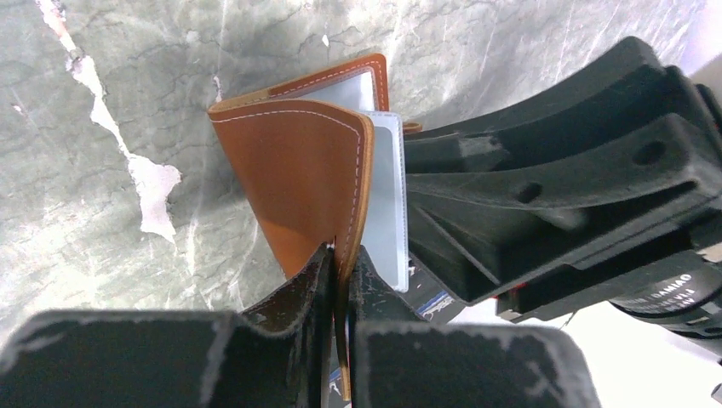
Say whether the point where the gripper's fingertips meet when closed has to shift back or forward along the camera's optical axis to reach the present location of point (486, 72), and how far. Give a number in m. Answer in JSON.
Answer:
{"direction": "forward", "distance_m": 0.075}

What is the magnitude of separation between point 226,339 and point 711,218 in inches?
4.74

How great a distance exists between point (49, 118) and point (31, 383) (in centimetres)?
10.8

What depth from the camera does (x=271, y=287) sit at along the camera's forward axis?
0.197 meters

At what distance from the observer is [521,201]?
118mm

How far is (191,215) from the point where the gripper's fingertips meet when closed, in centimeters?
6.4

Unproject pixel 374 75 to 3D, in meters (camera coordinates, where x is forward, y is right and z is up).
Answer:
(0.169, 0.007, 0.061)

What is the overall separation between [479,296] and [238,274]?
11.2cm

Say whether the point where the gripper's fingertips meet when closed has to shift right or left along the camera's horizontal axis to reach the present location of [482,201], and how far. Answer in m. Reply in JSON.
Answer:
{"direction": "right", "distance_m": 0.048}

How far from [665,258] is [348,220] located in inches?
3.68

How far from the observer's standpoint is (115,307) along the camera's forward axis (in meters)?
0.147

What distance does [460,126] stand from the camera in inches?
6.14

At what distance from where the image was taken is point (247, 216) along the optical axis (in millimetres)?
166

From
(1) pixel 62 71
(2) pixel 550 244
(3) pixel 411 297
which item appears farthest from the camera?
(3) pixel 411 297

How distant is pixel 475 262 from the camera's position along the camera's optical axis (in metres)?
0.147

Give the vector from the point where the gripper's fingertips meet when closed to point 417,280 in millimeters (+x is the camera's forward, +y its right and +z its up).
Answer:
(145, 52, -42)

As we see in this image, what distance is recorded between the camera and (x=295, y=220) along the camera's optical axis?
14.3 centimetres

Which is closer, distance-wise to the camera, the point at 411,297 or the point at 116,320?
the point at 116,320

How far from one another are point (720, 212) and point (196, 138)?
0.529ft

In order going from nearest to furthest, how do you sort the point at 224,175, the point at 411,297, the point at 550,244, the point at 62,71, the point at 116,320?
the point at 116,320 → the point at 62,71 → the point at 550,244 → the point at 224,175 → the point at 411,297

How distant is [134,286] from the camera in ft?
0.485

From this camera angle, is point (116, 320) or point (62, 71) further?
point (62, 71)

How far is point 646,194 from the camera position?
3.93 inches

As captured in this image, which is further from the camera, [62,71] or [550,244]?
[550,244]

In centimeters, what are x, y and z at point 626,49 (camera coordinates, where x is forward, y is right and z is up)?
(12.5, 9.2, 5.4)

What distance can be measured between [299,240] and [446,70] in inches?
4.97

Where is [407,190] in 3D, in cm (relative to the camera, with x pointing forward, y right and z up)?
(14.4, 1.9, 0.6)
